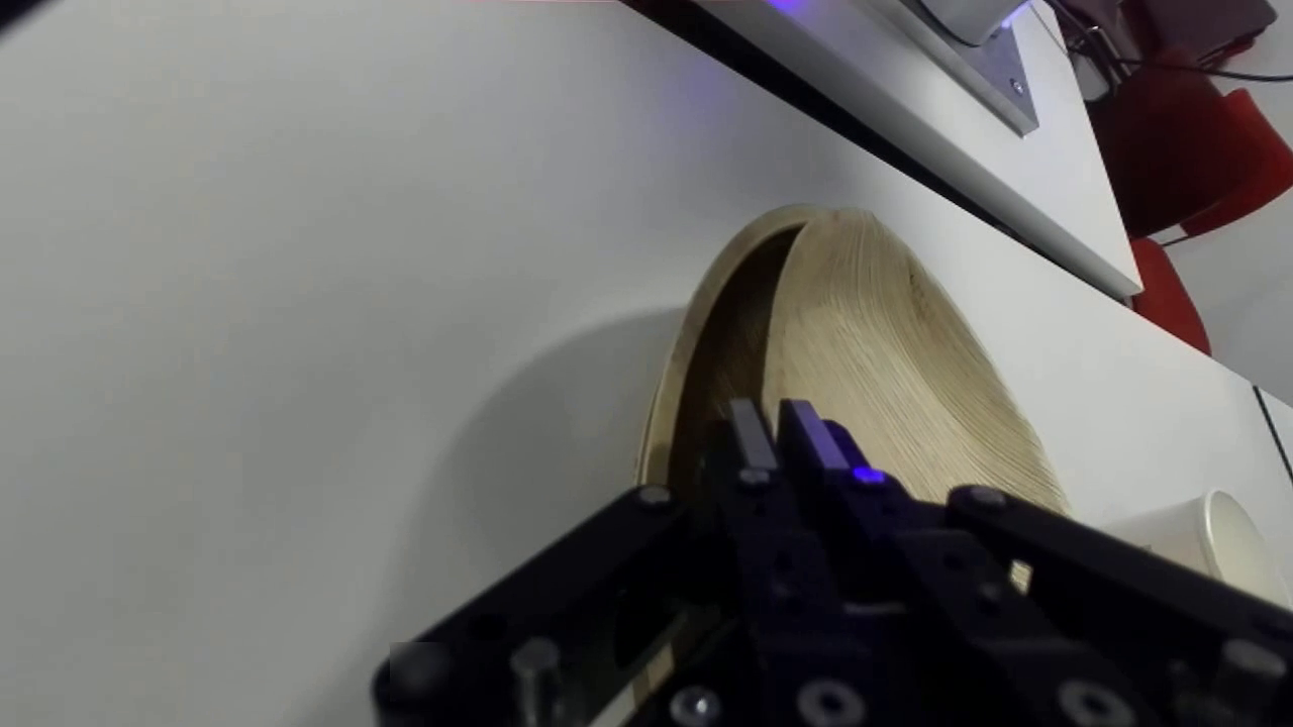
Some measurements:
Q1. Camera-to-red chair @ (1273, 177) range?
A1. about 151.9 centimetres

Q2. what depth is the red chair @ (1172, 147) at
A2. about 140.0 centimetres

